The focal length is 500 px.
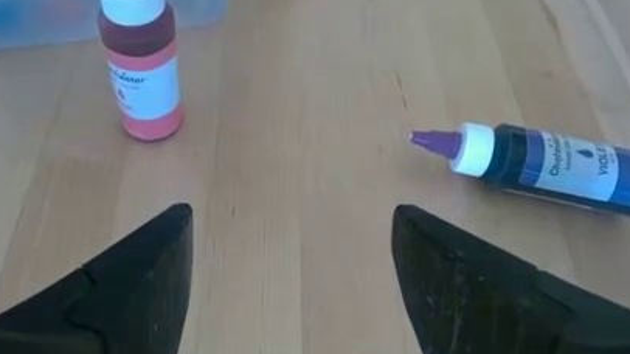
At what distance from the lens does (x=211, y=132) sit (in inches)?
11.08

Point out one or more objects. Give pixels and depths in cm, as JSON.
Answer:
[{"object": "purple dropper bottle", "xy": [548, 163], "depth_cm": 26.8}, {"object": "upright pink dropper bottle", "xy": [140, 58], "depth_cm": 22.0}]

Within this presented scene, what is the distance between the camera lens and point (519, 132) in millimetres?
274

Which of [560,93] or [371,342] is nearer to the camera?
[371,342]

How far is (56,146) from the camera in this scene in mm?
259

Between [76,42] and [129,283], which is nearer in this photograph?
[129,283]

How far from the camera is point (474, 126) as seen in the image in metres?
0.278

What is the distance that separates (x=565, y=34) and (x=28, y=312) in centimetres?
40.3

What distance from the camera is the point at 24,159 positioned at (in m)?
0.252

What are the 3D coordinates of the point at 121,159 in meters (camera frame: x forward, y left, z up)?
(0.263, 0.105, 0.010)

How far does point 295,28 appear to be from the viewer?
1.112 feet

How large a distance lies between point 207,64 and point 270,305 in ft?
0.515

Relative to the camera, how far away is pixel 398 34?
0.351 meters

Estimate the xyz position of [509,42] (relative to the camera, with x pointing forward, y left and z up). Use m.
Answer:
(0.364, -0.134, 0.094)

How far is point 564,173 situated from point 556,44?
0.145m

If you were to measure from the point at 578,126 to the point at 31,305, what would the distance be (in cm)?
33.6

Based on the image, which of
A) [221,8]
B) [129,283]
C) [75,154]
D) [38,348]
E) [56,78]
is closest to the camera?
[38,348]

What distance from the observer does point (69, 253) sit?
0.753 ft
